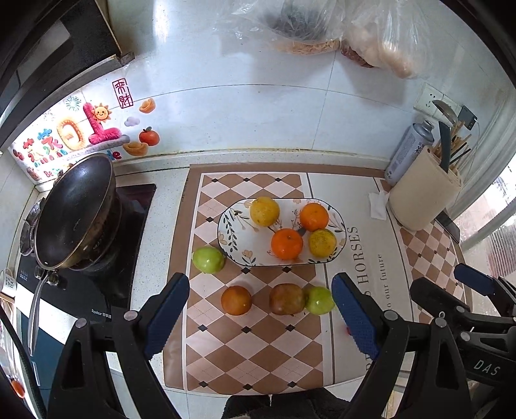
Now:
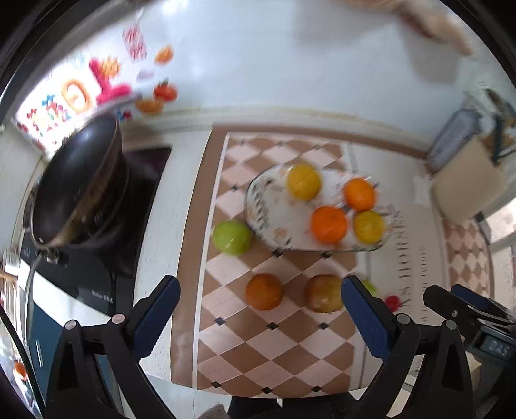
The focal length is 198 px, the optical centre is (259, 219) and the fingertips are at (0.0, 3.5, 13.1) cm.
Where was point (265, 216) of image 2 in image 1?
[234, 241]
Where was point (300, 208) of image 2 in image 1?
[263, 232]
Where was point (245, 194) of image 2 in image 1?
[218, 224]
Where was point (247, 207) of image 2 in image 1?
[219, 234]
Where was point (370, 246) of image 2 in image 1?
[323, 258]
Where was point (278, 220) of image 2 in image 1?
[244, 244]
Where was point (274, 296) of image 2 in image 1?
[243, 303]
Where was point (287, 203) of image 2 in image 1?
[252, 229]
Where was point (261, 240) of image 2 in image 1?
[232, 260]
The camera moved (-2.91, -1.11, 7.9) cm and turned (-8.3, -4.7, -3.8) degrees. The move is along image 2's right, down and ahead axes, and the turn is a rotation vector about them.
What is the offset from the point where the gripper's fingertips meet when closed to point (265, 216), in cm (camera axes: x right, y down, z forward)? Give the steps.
Match in image 1: (234, 241)
Lens distortion: small
Without the rotation = (234, 241) rotated by (8.3, 4.7, 3.8) degrees = (250, 211)
Disparity in x = 250 - 265 = -15 px
Pixels from centre = 250 - 259 = -9 px
Depth = (focal length * move right - pixels from centre * move ahead) / disparity = (198 * (-2.91) - (-9) * 7.9) / (-15) = (-576.18 - (-71.1)) / (-15) = -505.08 / (-15) = 33.7 cm
Right of the camera: about 0.9 cm
Down from the camera: about -0.4 cm
From the fingertips = (right, down, depth) - fingertips = (0.9, -0.4, 33.7) - (0.0, 3.5, 13.1) = (0.9, -3.9, 20.6) cm
Would the fingertips close on that exact spot? no
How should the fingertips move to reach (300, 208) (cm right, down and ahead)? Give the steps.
Match in image 1: (263, 232)
Lens distortion: small
Without the rotation = (263, 232) rotated by (8.3, 4.7, 3.8) degrees = (279, 204)
Disparity in x = 279 - 300 = -21 px
Pixels from centre = 279 - 259 = 20 px
Depth = (focal length * move right - pixels from centre * move ahead) / disparity = (198 * (-2.91) - 20 * 7.9) / (-21) = (-576.18 - 158) / (-21) = -734.18 / (-21) = 35.0 cm
Right of the camera = (x - centre x) * depth / focal length = (300 - 259) * 35.0 / 198 = 7.2 cm
Down from the camera = (y - centre y) * depth / focal length = (208 - 219) * 35.0 / 198 = -1.9 cm
From the fingertips = (right, down, depth) - fingertips = (7.2, -1.9, 35.0) - (0.0, 3.5, 13.1) = (7.2, -5.4, 21.9) cm
Would the fingertips close on that exact spot? no
